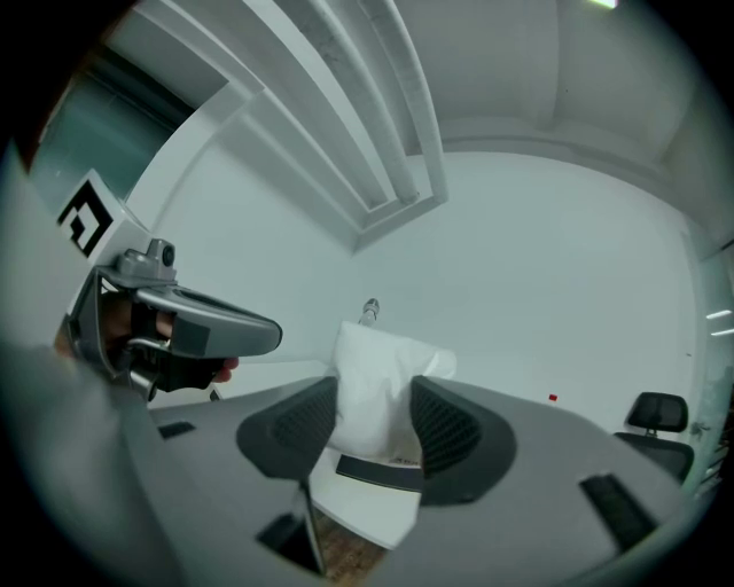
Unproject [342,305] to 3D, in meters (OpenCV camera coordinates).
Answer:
(-0.164, 0.079, 1.020)

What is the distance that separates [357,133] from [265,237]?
27.93 inches

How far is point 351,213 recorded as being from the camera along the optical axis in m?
1.03

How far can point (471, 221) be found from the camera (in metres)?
0.80

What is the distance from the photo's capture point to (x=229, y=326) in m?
0.09

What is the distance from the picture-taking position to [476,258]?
2.442ft

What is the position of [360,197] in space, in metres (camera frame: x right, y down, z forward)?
(-0.061, -0.628, 1.064)

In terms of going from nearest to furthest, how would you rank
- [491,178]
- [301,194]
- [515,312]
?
1. [515,312]
2. [301,194]
3. [491,178]

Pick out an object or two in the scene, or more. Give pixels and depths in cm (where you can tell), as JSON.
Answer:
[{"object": "box", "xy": [371, 470]}, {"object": "tissues", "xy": [375, 390], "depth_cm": 10.4}]

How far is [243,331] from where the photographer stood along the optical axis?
99 millimetres

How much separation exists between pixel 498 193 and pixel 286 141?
112.0 cm

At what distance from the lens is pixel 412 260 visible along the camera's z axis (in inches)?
35.29

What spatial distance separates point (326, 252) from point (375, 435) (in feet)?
2.96

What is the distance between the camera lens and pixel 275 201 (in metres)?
0.63

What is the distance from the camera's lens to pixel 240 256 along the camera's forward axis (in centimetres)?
55.6

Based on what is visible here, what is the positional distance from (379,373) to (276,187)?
0.82m

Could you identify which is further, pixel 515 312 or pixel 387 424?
pixel 515 312

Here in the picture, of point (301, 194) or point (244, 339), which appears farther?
point (301, 194)
